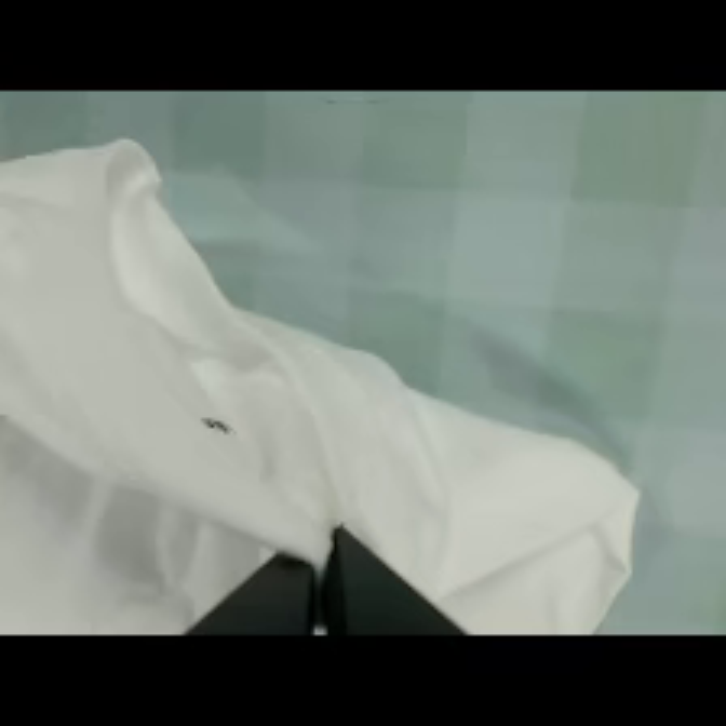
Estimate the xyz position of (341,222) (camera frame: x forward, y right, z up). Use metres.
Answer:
(0.306, 0.011, 0.075)

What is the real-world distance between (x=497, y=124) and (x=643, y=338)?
0.099 metres

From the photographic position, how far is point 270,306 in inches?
12.66

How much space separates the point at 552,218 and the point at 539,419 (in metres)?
0.080

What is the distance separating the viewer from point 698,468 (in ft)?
0.957

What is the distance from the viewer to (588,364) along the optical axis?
0.294 metres

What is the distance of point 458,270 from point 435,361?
0.038m

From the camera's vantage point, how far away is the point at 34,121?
32.5 centimetres

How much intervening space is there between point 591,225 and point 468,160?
5.3 centimetres

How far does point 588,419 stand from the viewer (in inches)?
11.75

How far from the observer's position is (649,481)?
0.297m

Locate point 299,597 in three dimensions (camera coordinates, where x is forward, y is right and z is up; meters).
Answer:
(0.151, -0.003, -0.039)

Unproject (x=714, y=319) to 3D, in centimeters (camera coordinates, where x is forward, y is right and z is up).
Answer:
(27.8, 14.9, 3.1)

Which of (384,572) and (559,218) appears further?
(559,218)

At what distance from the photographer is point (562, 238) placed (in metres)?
0.286

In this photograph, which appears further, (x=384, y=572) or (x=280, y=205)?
(x=280, y=205)

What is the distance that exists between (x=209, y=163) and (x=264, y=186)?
0.026 meters

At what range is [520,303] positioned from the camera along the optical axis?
0.295m

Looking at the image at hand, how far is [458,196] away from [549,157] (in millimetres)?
36

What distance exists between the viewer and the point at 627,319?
287mm

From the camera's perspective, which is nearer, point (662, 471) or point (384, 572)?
point (384, 572)
